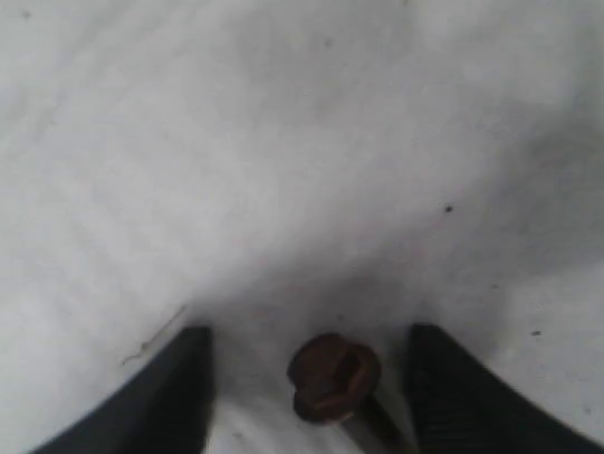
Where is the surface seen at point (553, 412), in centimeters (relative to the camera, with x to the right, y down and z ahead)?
(6.1, 4.5, 13.5)

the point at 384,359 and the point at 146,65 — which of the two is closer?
the point at 146,65

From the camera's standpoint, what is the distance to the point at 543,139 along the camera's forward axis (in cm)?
11.2

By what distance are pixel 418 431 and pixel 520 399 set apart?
0.03 m

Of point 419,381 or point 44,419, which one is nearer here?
point 419,381

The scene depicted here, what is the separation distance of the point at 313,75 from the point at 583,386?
97mm

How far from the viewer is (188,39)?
106 mm

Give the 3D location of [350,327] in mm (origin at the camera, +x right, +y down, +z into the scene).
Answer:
(11, 23, 128)

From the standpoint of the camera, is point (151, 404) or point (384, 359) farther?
point (384, 359)

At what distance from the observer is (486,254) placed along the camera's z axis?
121 millimetres

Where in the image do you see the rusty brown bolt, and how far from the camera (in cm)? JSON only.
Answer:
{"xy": [334, 376], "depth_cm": 11.3}

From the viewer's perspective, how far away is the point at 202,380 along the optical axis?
10.9cm

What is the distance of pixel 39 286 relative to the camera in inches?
4.90

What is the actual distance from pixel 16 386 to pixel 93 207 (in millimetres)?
51

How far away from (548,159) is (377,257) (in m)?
0.04

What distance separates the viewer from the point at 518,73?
10.8cm

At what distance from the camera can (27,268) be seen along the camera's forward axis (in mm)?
123

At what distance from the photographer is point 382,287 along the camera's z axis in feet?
0.41
